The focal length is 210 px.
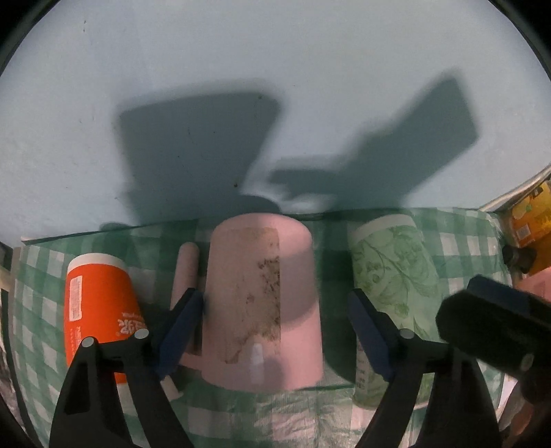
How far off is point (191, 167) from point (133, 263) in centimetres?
11.2

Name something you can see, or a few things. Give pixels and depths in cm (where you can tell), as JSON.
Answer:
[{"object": "orange paper cup", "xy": [98, 306], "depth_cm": 9.3}, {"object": "pink handled mug", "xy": [263, 299], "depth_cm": 9.6}, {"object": "pale blue wall", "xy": [275, 86], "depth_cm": 7.6}, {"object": "yellow box", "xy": [530, 216]}, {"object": "green checked cloth", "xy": [299, 420]}]

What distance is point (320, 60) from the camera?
0.064 meters

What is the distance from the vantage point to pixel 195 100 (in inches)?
3.03

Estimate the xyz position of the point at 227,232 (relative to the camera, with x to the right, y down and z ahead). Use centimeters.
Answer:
(-2.6, 0.0, 11.7)

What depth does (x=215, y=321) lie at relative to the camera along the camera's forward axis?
9.8 centimetres

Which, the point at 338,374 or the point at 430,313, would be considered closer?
the point at 430,313

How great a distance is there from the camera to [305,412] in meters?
0.127

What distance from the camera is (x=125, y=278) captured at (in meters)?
0.129

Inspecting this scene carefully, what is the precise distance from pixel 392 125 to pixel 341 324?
0.499ft

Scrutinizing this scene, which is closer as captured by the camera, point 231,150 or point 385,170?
point 231,150

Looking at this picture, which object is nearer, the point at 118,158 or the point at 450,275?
the point at 118,158

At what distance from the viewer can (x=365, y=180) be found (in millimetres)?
152

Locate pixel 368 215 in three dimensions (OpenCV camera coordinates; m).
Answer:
(0.095, -0.017, 0.198)

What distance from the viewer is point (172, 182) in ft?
0.422

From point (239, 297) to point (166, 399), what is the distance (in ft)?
0.202

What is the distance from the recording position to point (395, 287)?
4.40 inches

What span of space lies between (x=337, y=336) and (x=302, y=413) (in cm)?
7.5
